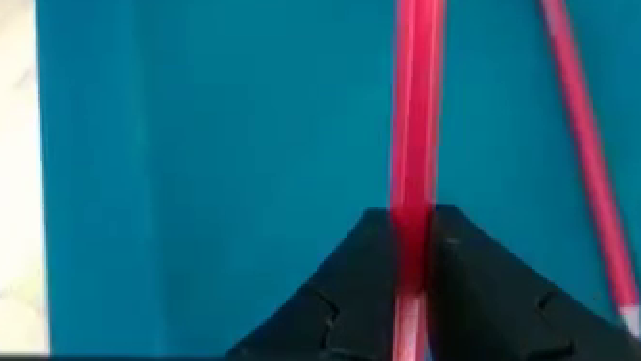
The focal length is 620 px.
| depth of the red pencil @ 419,6 | 0.090 m |
| estimated 3D distance, the spot at 223,340 to the red pencil @ 419,6 | 0.138 m |
| camera-nearest of the spot at 121,43 and the spot at 70,96 | The spot at 70,96 |
| nearer of the spot at 189,333 and the spot at 453,258 | The spot at 453,258 |
| camera-to-spot at 223,340 distance | 0.198 m |
| the spot at 227,141 range from camera | 0.213 m |
| the spot at 528,135 ↔ the spot at 189,333 distance | 0.134 m |
